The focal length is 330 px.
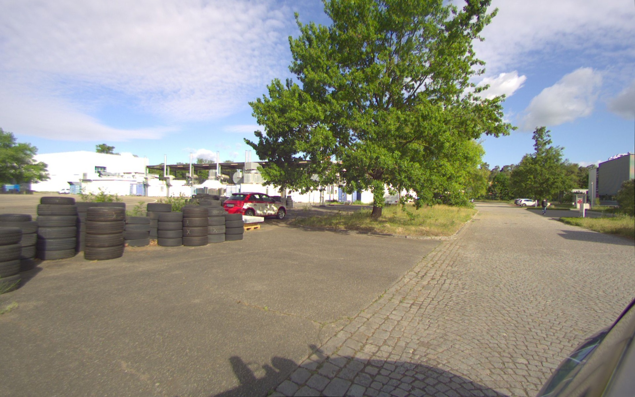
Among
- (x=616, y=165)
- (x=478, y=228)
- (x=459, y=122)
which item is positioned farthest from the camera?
(x=616, y=165)

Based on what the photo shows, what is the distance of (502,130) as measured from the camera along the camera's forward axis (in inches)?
480

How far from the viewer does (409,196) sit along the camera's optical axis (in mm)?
11079

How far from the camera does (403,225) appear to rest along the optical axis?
13.6m

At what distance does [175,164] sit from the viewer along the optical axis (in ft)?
236

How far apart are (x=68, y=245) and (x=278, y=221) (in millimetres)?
10643

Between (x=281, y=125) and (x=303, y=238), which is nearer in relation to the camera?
(x=303, y=238)

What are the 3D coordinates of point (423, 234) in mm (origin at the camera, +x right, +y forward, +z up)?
(4180, 12432, -1451)

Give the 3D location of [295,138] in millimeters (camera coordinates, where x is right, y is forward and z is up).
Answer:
(-721, 13503, 2222)

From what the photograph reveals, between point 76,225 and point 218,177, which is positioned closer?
point 76,225

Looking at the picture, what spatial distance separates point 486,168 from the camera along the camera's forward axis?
117 ft

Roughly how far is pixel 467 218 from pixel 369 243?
44.4 ft

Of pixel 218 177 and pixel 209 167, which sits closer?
pixel 218 177

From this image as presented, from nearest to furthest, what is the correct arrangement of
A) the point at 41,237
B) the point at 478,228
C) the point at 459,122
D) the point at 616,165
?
the point at 41,237
the point at 459,122
the point at 478,228
the point at 616,165

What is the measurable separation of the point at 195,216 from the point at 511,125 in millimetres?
11399

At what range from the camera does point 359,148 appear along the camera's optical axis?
11857 millimetres

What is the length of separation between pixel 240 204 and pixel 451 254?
10433 millimetres

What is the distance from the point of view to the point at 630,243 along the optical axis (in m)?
11.0

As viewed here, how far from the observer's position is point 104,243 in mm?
6626

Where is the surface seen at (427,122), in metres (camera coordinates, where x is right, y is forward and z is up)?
(3.71, 10.66, 2.24)

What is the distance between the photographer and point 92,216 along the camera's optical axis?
658cm

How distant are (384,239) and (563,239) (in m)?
6.96

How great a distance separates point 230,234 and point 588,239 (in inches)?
501
